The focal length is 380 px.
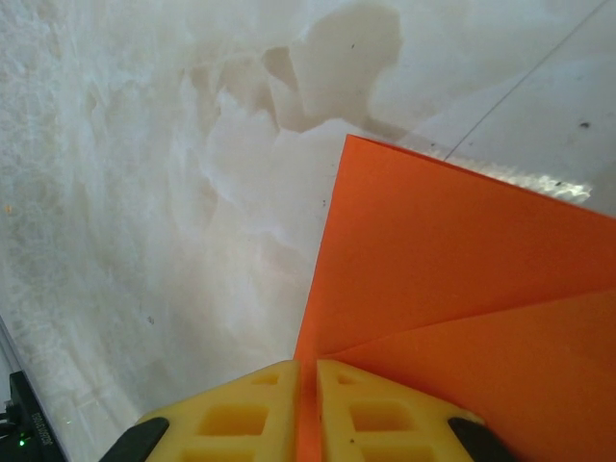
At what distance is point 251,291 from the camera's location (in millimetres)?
114

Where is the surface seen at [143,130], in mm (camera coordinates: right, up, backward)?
(-65, 41, -149)

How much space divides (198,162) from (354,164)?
63mm

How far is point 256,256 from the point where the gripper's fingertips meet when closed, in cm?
3.7

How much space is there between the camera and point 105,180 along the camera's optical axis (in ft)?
0.594

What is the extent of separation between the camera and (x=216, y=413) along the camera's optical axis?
69 mm

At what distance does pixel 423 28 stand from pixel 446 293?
0.050m

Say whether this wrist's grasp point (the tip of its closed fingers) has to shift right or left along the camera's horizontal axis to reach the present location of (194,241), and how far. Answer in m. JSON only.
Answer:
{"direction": "left", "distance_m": 0.040}

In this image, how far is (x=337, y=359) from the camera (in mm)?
89

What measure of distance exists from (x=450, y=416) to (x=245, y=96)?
0.091 m

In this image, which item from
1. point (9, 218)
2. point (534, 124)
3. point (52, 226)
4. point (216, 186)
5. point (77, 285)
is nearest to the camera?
point (534, 124)

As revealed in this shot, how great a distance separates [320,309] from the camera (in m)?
0.092

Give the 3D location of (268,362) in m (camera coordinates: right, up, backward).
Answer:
(-0.012, -0.038, -0.112)

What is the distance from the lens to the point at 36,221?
0.279 meters

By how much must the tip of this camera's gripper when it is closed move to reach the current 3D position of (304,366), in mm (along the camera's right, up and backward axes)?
(-2, 2, -3)

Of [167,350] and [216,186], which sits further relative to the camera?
[167,350]

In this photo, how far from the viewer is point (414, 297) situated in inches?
2.93

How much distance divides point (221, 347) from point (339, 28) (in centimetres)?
10.2

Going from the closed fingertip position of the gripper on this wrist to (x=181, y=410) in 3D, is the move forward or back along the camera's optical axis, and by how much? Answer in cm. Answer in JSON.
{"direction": "back", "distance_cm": 2.7}

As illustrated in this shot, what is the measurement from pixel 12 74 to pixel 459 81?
34.2 cm

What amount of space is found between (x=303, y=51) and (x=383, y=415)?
0.082 m

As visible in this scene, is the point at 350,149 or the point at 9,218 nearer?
the point at 350,149

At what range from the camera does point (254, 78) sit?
0.337 ft

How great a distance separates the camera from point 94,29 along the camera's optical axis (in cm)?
17.1

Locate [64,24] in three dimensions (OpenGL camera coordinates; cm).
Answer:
(-12.8, 11.0, -19.6)

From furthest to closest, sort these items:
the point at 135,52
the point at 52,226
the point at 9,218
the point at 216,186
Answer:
the point at 9,218, the point at 52,226, the point at 135,52, the point at 216,186
